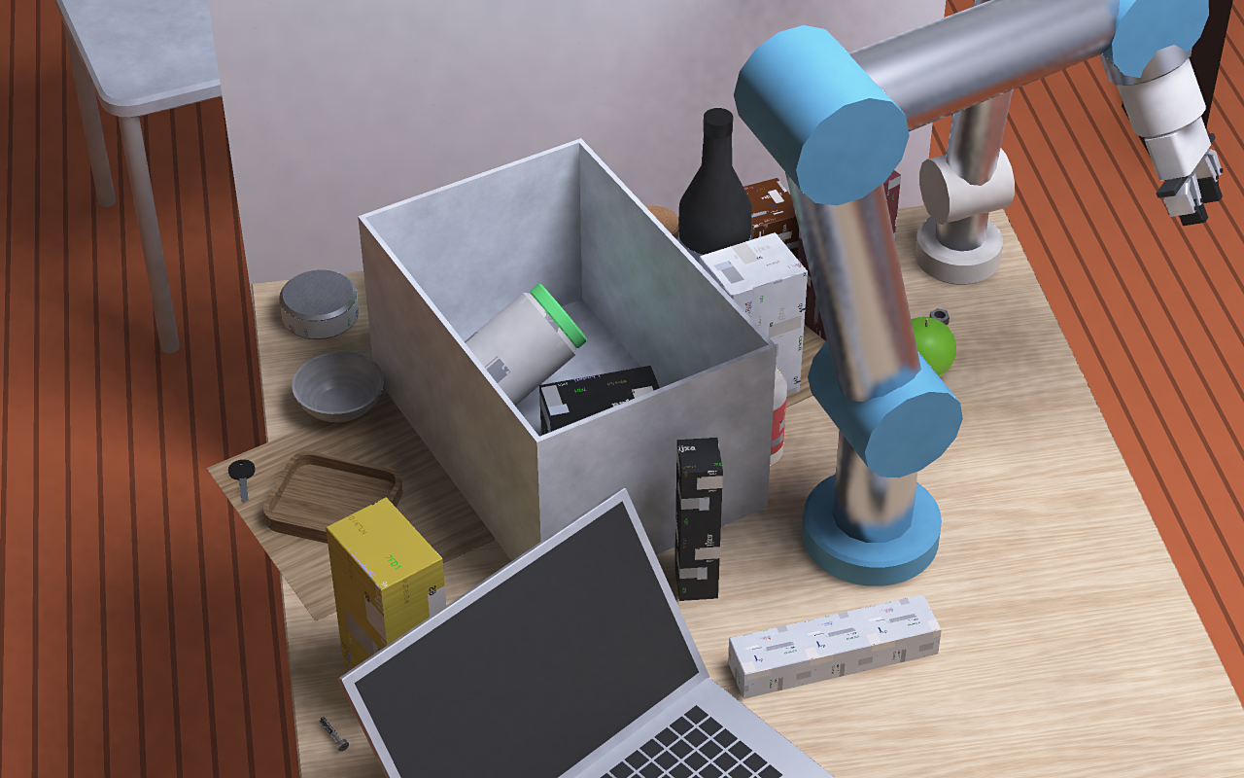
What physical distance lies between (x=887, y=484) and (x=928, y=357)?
27.4 cm

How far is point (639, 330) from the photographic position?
2.493 metres

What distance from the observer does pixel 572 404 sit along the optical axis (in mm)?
2378

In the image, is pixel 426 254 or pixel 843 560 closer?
pixel 843 560

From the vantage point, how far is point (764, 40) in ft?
9.462

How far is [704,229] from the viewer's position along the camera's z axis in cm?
240.7

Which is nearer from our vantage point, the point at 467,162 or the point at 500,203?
the point at 500,203

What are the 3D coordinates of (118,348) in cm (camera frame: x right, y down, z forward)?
(-75.2, -6.0, 348.2)

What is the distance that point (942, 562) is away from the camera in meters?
2.316

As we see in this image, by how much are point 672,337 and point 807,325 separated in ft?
0.701

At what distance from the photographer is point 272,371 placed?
2.525 meters

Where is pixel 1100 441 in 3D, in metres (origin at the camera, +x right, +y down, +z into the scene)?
(0.501, 0.054, 2.442)

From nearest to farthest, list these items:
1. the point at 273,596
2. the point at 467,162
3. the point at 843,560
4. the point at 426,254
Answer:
the point at 843,560
the point at 426,254
the point at 467,162
the point at 273,596

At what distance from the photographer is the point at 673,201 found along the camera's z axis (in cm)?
303.2

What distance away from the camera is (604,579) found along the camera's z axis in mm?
2127

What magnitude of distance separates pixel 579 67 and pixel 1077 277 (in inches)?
42.32

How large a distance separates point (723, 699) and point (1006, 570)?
0.334 metres
